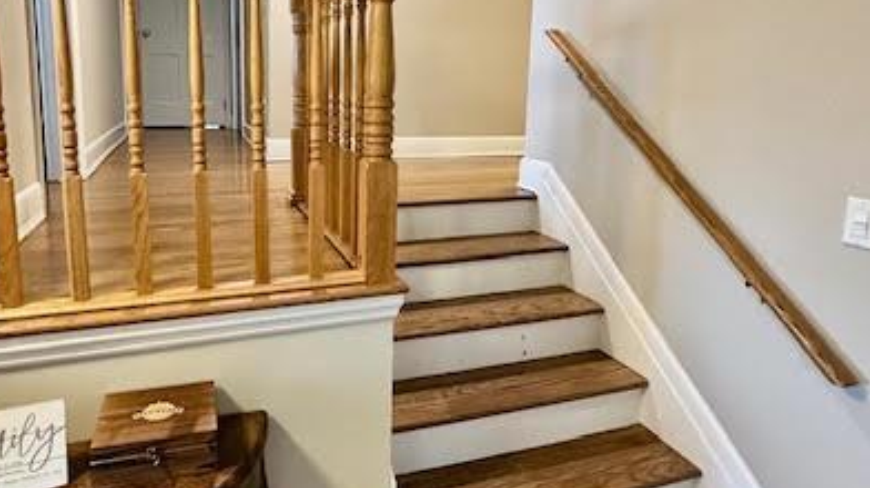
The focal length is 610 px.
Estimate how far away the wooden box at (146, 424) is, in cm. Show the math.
Edge pixels: (94, 425), (219, 424)
Physical size ≈ 22.2 cm
Apparent size = √((219 − 94)² + (425 − 424)²) = 125 px
Distance from the camera = focal length × physical size / apparent size = 610 × 22.2 / 125 = 108.3 cm
